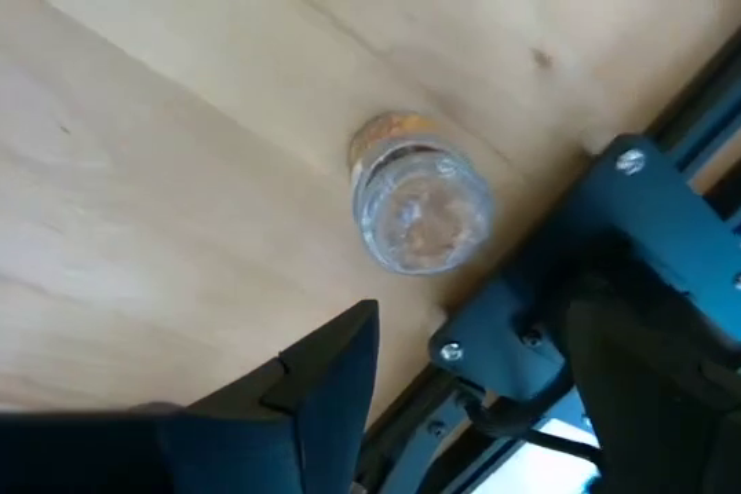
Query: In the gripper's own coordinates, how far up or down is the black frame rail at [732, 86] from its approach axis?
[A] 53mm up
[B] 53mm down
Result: [A]
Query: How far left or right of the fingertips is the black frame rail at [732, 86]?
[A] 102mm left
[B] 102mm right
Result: [B]
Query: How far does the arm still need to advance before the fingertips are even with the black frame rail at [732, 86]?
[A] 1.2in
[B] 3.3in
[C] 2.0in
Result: [B]
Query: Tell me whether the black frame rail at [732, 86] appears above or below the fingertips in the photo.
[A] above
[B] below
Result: [A]
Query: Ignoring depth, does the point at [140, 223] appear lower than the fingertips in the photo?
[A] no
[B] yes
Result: [A]
